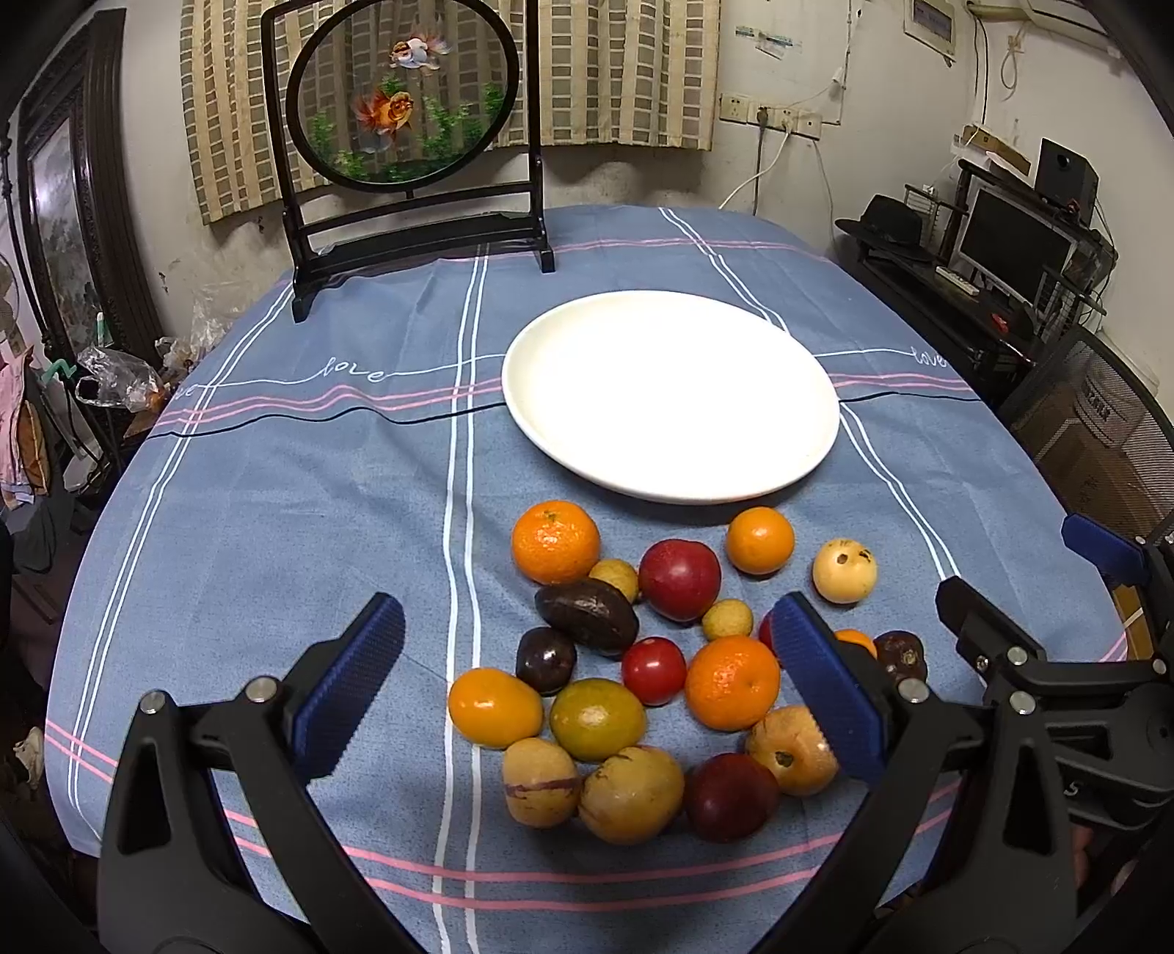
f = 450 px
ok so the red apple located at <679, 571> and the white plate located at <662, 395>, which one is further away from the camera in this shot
The white plate is the farther one.
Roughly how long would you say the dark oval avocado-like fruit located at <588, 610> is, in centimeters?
Around 4.6 cm long.
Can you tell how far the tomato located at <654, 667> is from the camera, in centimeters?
Somewhere near 18.2 cm.
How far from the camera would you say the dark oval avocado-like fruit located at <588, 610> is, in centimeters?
It's roughly 18.9 cm from the lens.
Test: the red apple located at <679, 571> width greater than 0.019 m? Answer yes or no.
Yes
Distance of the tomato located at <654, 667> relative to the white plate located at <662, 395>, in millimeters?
They're about 220 mm apart.
